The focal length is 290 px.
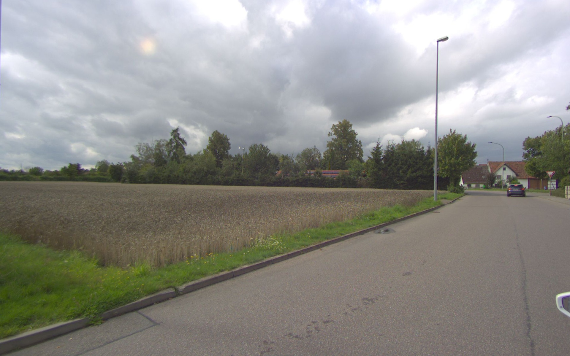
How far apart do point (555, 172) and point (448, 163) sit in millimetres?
12051

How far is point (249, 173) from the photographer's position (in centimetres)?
6887

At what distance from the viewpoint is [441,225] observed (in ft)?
35.3

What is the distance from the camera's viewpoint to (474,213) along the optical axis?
48.5 ft

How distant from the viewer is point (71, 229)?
247 inches

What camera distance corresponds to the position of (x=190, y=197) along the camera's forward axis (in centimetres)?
1401

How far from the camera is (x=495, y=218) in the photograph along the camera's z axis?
12.9 metres

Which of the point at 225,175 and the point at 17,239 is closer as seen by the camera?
the point at 17,239

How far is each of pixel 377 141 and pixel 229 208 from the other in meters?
47.0

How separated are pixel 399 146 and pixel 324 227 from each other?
158ft

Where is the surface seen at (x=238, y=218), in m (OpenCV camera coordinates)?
(-1.51, 1.15, 9.11)

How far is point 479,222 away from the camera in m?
11.5

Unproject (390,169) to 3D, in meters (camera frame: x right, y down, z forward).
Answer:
(18.10, -1.75, 51.33)

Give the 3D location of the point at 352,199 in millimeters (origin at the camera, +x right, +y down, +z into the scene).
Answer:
(3510, 1011, 15754)

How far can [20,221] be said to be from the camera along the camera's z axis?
6972 millimetres

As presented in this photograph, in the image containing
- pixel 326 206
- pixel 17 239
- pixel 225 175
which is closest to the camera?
pixel 17 239

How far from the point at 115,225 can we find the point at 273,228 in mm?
4009

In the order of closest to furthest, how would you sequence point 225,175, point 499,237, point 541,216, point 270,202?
point 499,237
point 270,202
point 541,216
point 225,175

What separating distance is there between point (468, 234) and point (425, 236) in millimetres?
1445

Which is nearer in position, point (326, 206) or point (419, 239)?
point (419, 239)

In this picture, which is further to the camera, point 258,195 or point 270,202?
point 258,195

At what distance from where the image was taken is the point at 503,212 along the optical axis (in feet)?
49.8

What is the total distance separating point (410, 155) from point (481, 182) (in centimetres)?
3418
